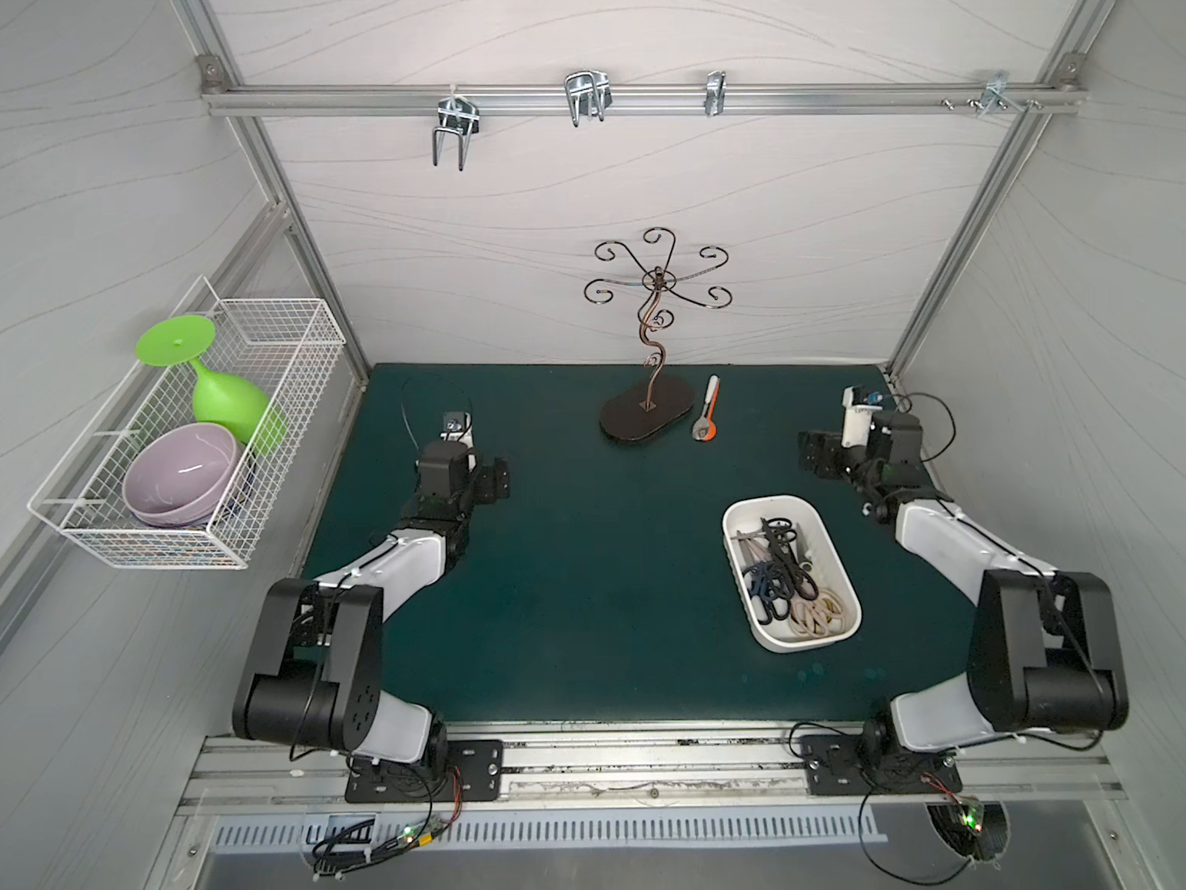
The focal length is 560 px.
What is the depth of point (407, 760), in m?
0.622
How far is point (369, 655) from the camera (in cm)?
46.2
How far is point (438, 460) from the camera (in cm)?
70.6
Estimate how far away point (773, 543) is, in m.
0.950
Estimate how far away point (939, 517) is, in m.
0.614
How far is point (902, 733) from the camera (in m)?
0.645
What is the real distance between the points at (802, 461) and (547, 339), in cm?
59.9
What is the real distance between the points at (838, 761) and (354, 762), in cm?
64.9
